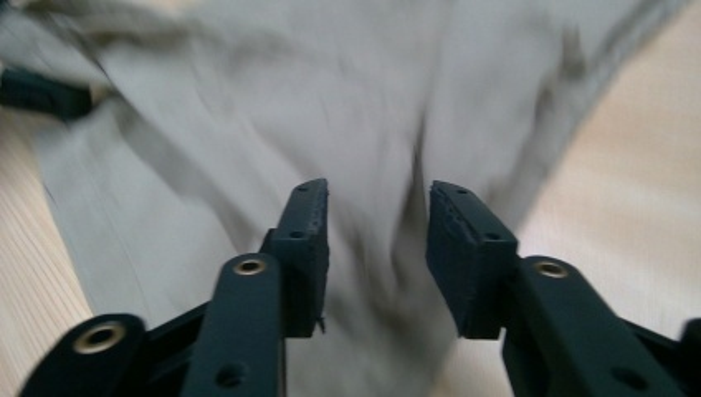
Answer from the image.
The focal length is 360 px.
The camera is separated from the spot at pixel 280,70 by 207 mm.
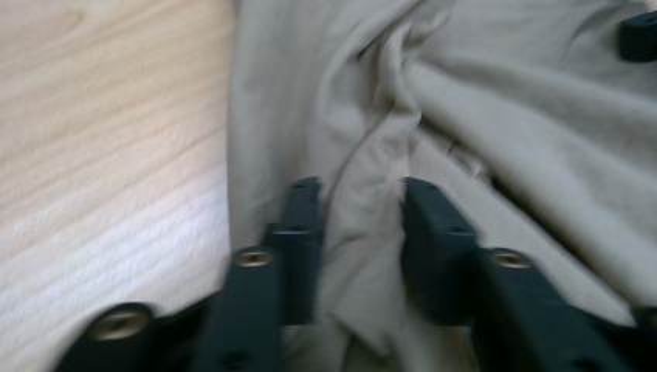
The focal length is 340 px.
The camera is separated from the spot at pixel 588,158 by 148 mm.
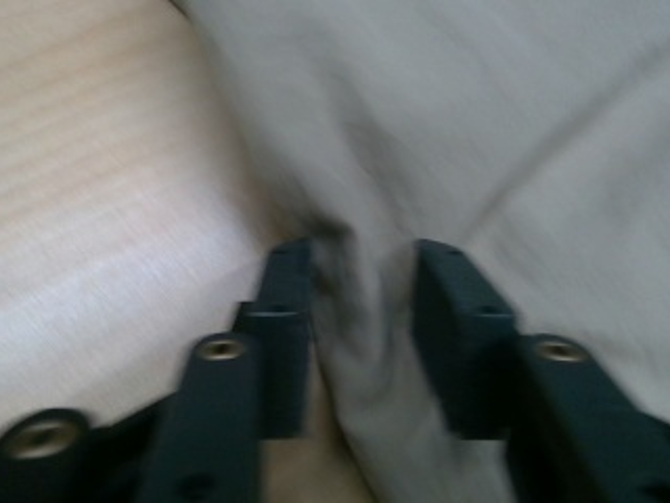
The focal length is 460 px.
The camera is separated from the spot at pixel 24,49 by 130 mm.
